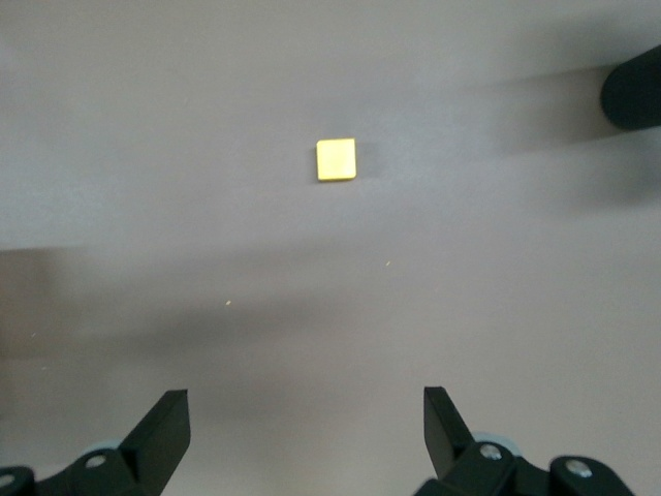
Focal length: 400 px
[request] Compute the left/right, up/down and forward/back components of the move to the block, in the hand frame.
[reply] right by 18 mm / up by 134 mm / forward by 372 mm
